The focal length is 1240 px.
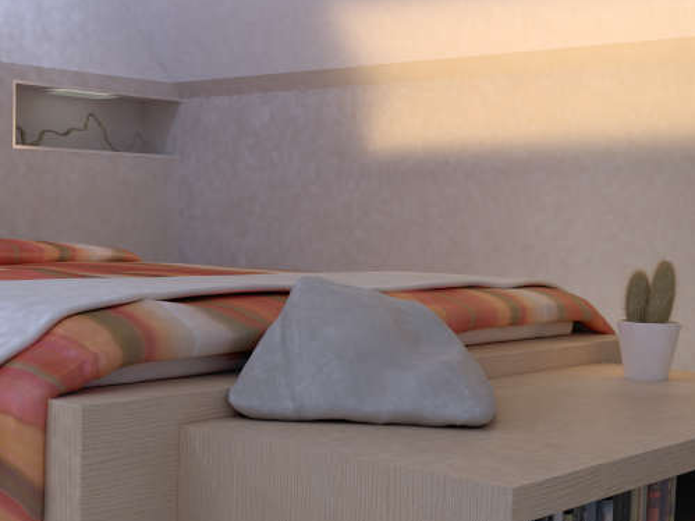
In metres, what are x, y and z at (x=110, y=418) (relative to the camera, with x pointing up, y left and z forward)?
(-0.25, 0.38, 1.94)

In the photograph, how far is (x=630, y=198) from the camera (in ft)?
15.4

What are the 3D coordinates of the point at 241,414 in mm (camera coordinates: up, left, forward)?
(-274, 188, 2180)

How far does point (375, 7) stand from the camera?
510 cm

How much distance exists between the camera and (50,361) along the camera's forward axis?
6.55 ft

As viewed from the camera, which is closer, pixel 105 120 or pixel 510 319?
pixel 510 319

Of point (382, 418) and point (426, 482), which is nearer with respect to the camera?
point (426, 482)

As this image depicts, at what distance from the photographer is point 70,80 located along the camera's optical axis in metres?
5.62

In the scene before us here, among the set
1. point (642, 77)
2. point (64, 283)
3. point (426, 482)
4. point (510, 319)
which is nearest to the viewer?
point (426, 482)

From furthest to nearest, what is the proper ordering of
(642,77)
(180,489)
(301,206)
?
(301,206) → (642,77) → (180,489)

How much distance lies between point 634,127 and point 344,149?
135 cm

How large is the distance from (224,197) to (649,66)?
86.0 inches

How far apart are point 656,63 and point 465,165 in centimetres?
87

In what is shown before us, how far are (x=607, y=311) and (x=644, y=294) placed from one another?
6.14ft

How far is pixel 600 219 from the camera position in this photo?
4768 mm

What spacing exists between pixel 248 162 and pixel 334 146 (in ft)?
1.74

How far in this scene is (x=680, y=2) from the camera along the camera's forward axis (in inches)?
173

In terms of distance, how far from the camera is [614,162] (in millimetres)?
4737

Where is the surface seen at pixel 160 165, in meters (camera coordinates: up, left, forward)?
(0.47, 0.92, 6.08)

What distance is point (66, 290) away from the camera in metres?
2.30

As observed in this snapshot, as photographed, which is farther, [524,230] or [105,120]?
[105,120]

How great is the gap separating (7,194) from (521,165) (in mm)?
2212

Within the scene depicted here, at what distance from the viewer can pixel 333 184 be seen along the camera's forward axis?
219 inches
